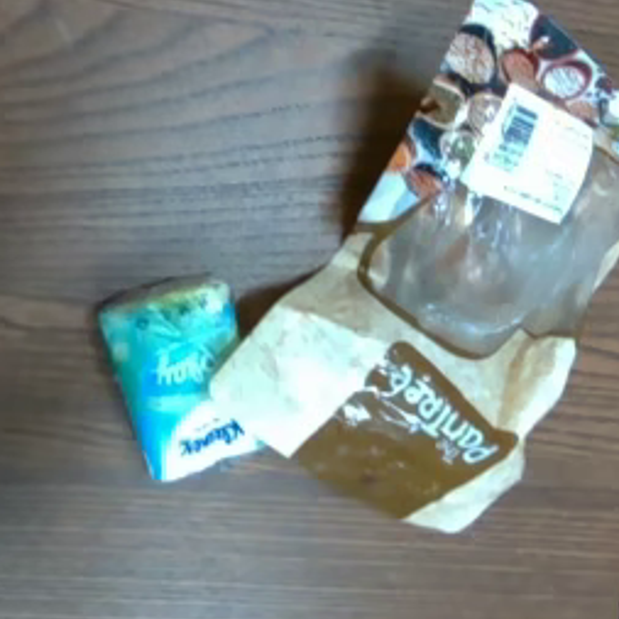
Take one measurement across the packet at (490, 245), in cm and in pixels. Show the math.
Physical size ≈ 18.9 cm
Opposite edges: (330, 483), (605, 76)
Size in pixels = √((605 - 330)² + (483 - 76)²) = 491 px
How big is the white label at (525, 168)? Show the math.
Physical size ≈ 3.8 cm
Opposite edges: (509, 202), (556, 108)
Size in pixels = √((556 - 509)² + (202 - 108)²) = 105 px
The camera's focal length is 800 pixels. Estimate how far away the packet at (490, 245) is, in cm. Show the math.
Depth = focal length × physical size / size in pixels = 800 × 18.9 / 491 = 30.8 cm
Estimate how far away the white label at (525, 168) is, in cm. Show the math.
Depth = focal length × physical size / size in pixels = 800 × 3.8 / 105 = 29.0 cm
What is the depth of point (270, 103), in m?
0.337
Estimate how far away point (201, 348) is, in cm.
31.2
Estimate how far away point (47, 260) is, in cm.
32.8
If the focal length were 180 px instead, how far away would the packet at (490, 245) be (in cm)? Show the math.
Depth = focal length × physical size / size in pixels = 180 × 18.9 / 491 = 6.9 cm
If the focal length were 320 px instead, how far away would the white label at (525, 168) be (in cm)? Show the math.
Depth = focal length × physical size / size in pixels = 320 × 3.8 / 105 = 11.6 cm
